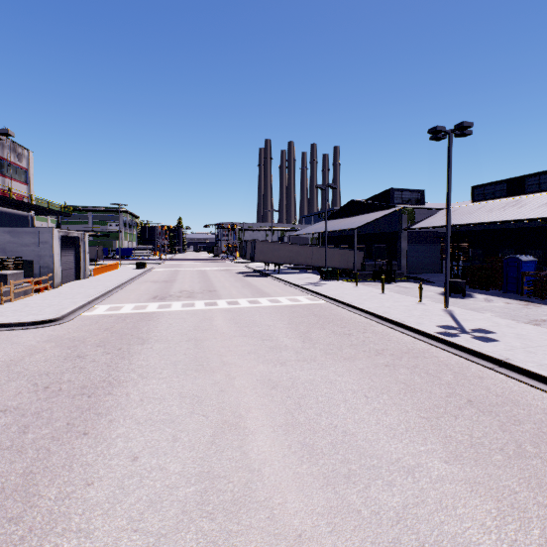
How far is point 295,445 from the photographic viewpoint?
6.13 m

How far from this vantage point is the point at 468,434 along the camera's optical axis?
6.37 m

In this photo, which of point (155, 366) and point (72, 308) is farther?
point (72, 308)

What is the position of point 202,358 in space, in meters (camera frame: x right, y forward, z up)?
(-2.35, 10.83, -2.82)

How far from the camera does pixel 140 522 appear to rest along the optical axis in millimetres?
4528

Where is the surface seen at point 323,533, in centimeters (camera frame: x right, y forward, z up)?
(66, 429, -339)

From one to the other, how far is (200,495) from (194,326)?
10.4 metres

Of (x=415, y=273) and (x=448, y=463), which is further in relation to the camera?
(x=415, y=273)

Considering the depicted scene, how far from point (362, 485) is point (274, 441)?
1.79m

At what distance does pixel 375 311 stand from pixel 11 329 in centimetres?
1709

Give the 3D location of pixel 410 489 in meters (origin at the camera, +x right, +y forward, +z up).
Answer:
(2.13, 5.00, -3.33)

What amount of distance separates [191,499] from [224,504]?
0.51 m

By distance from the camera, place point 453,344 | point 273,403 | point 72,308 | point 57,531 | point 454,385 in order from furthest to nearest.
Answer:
1. point 72,308
2. point 453,344
3. point 454,385
4. point 273,403
5. point 57,531

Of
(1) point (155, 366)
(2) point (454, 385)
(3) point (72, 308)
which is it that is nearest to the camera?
(2) point (454, 385)

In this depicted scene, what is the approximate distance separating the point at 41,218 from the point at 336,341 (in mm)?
91945

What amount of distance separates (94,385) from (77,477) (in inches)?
148

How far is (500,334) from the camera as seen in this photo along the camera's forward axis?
12.4 m

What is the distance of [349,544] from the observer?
4.13 metres

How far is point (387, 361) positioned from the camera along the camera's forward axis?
10.4 meters

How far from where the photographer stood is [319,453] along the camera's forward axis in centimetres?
588

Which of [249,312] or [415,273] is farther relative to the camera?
[415,273]

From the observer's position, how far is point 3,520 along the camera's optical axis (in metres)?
4.62

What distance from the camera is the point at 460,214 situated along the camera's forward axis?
3081 centimetres
